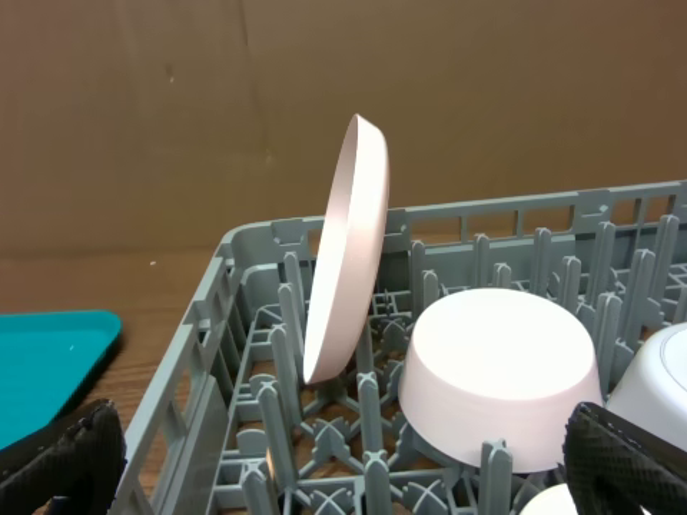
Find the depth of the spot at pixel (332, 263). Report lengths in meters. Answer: 0.380 m
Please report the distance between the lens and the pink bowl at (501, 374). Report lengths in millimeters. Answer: 240 mm
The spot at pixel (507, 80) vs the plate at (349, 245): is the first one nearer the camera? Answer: no
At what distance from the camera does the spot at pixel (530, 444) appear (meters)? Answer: 0.230 m
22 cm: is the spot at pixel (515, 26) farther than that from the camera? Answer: yes
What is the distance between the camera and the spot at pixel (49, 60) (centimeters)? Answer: 55.8 cm
